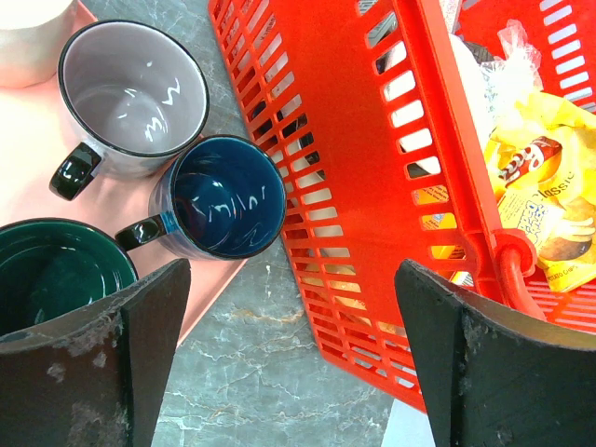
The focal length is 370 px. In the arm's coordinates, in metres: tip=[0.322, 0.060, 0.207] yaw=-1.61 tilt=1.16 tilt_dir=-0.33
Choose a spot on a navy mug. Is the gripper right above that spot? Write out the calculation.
Navy mug: at (218, 202)
Going straight down, the gripper lands at: (165, 282)
Gap right in the picture ≈ 0.040 m
Gap up in the picture ≈ 0.073 m
Picture right, in the arm's axes = (cos(yaw), sin(yaw)) = (cos(-1.61), sin(-1.61)) = (-0.039, -0.999)
Picture up, in the arm's axes = (-sin(yaw), cos(yaw)) = (0.999, -0.039)
Move = gap right × picture right + gap up × picture up = 0.040 × (-0.039, -0.999) + 0.073 × (0.999, -0.039) = (0.071, -0.043) m
Target = tip + move = (0.322, 0.060) + (0.071, -0.043) = (0.393, 0.017) m
Distance to move = √(0.071² + (-0.043)²) = 0.083 m
Lined up (within 0.02 m)? 0.083 ≥ 0.02, so no
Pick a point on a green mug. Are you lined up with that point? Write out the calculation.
Green mug: at (60, 264)
Going straight down, the gripper lands at: (165, 282)
Gap right in the picture ≈ -0.076 m
Gap up in the picture ≈ 0.011 m
Picture right, in the arm's axes = (cos(yaw), sin(yaw)) = (cos(-1.61), sin(-1.61)) = (-0.039, -0.999)
Picture up, in the arm's axes = (-sin(yaw), cos(yaw)) = (0.999, -0.039)
Move = gap right × picture right + gap up × picture up = -0.076 × (-0.039, -0.999) + 0.011 × (0.999, -0.039) = (0.014, 0.075) m
Target = tip + move = (0.322, 0.060) + (0.014, 0.075) = (0.336, 0.135) m
Distance to move = √(0.014² + 0.075²) = 0.076 m
Lined up (within 0.02 m)? 0.076 ≥ 0.02, so no
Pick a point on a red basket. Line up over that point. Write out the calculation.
Red basket: at (301, 60)
Going straight down, the gripper lands at: (165, 282)
Gap right in the picture ≈ 0.051 m
Gap up in the picture ≈ 0.152 m
Picture right, in the arm's axes = (cos(yaw), sin(yaw)) = (cos(-1.61), sin(-1.61)) = (-0.039, -0.999)
Picture up, in the arm's axes = (-sin(yaw), cos(yaw)) = (0.999, -0.039)
Move = gap right × picture right + gap up × picture up = 0.051 × (-0.039, -0.999) + 0.152 × (0.999, -0.039) = (0.150, -0.057) m
Target = tip + move = (0.322, 0.060) + (0.150, -0.057) = (0.472, 0.003) m
Distance to move = √(0.150² + (-0.057)²) = 0.160 m
Lined up before moving (within 0.02 m)? 0.160 ≥ 0.02, so no
